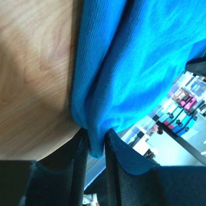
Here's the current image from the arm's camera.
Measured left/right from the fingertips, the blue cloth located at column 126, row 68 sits 1.5 cm to the right.
